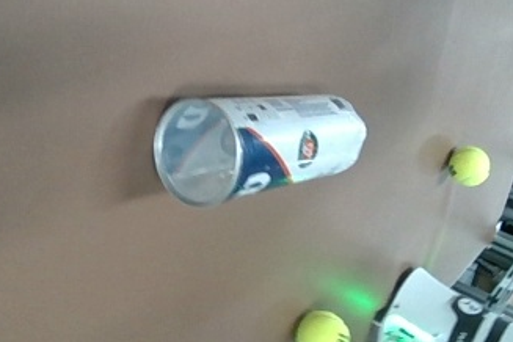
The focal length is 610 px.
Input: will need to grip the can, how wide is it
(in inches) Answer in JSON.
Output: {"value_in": 3}
